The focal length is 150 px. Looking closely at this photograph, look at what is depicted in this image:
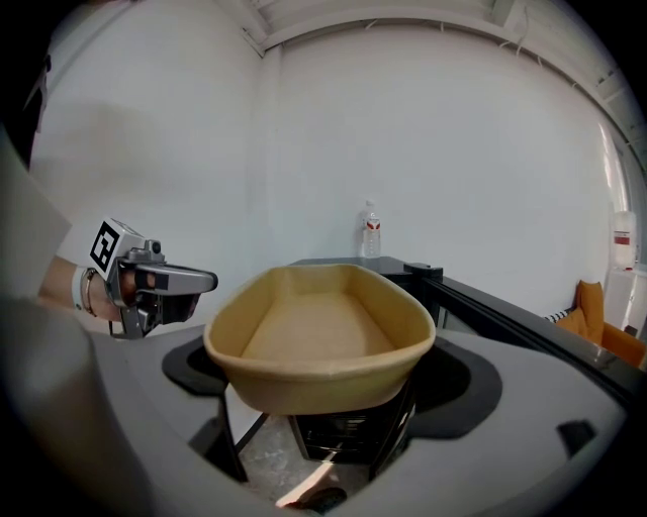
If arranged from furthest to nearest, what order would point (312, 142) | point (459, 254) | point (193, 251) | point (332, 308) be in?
point (312, 142) → point (459, 254) → point (193, 251) → point (332, 308)

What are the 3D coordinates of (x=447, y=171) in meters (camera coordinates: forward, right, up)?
(0.507, 0.538, 0.365)

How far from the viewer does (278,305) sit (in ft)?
0.478

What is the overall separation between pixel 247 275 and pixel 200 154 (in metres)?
0.581

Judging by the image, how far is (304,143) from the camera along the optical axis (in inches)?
25.53

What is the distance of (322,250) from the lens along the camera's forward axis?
687 mm

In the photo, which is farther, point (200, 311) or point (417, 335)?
point (200, 311)

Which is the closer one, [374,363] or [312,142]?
[374,363]

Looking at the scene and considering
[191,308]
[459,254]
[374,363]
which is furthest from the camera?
[459,254]

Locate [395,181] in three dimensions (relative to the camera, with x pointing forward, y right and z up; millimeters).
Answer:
(579, 307, 315)

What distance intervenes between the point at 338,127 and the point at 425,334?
33.31 inches

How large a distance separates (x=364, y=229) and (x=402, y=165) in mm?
344

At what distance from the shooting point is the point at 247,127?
26.02 inches

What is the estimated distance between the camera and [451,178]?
507 mm

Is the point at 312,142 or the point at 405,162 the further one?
the point at 312,142

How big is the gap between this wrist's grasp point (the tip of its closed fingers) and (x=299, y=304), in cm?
4.6

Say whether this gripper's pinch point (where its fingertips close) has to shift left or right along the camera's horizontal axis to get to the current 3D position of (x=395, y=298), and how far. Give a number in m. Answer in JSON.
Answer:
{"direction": "right", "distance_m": 0.058}

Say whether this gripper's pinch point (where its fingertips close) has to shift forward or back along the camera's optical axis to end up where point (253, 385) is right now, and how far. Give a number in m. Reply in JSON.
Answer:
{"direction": "back", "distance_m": 0.061}

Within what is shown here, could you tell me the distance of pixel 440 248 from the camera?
22.13 inches

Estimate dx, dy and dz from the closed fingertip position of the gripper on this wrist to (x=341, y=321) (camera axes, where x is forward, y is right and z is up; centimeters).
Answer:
(1.8, 2.2, -0.4)

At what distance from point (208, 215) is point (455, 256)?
1047 mm

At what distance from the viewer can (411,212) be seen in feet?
1.896

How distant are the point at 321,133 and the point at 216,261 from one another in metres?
0.752

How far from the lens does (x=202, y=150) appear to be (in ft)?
1.484

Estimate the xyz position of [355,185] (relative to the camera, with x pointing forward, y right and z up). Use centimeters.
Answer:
(62.3, 13.8, 30.4)

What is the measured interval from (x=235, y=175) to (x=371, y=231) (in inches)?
26.95

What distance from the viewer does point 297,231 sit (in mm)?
702
